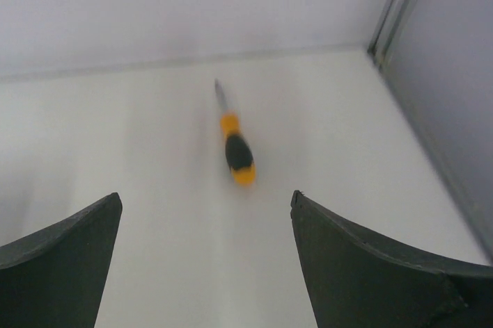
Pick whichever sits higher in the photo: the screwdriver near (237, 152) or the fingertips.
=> The screwdriver near (237, 152).
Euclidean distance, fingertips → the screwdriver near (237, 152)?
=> 205 millimeters.
